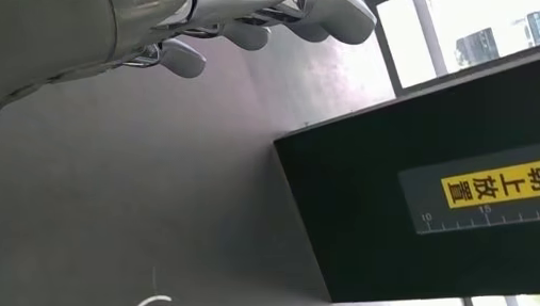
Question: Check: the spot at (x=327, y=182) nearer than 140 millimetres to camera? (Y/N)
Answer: N

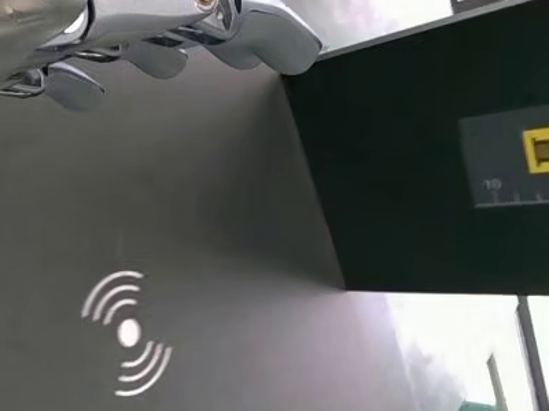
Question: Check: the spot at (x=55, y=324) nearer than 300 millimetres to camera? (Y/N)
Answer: Y

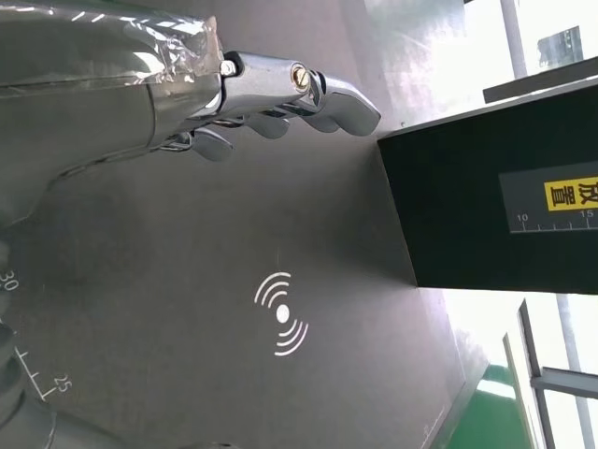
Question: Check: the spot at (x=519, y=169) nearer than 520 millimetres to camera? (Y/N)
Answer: Y

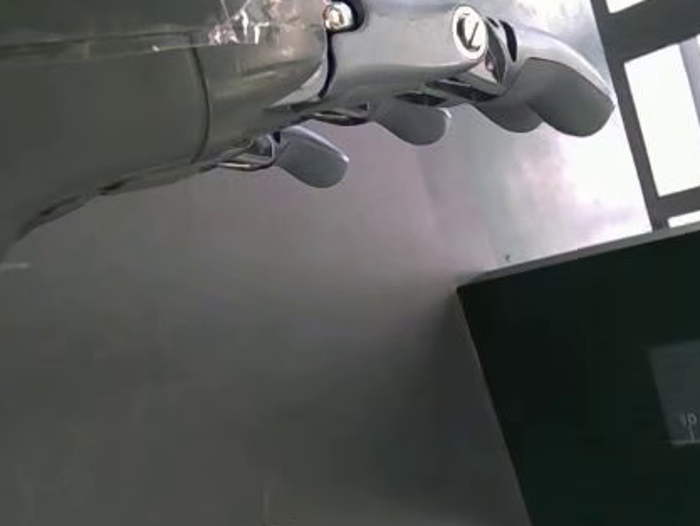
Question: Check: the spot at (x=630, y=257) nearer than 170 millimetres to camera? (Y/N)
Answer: N

